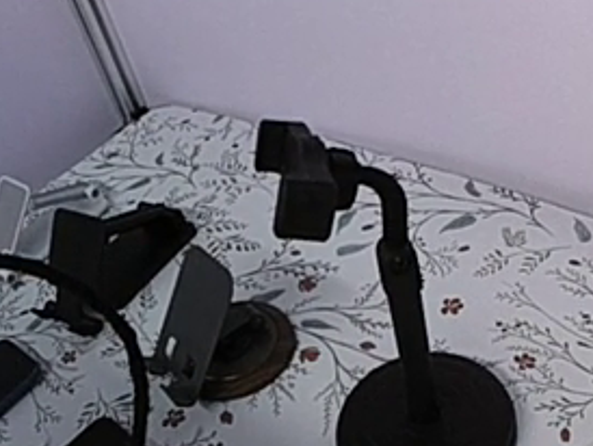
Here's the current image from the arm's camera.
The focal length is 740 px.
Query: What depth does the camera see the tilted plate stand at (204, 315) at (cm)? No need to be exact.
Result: approximately 49 cm
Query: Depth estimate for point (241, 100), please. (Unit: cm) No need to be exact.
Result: approximately 81 cm
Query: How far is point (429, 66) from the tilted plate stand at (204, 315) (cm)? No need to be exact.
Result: approximately 29 cm
